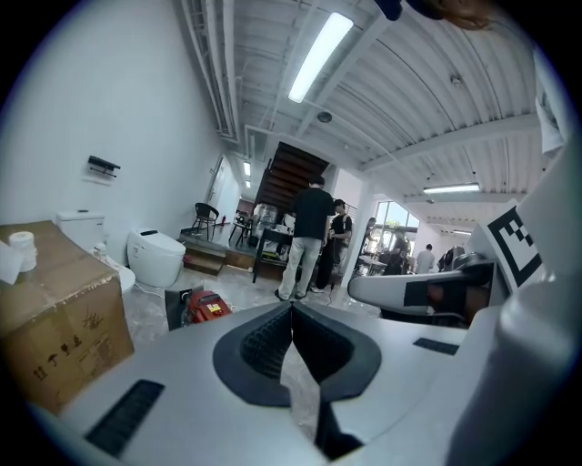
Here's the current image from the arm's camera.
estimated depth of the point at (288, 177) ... 3.55 meters
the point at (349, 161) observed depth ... 2.71 meters
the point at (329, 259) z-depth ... 2.34 meters
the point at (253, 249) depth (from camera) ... 2.96 meters
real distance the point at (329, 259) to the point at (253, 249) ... 1.63 meters
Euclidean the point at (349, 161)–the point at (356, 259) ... 2.27 meters
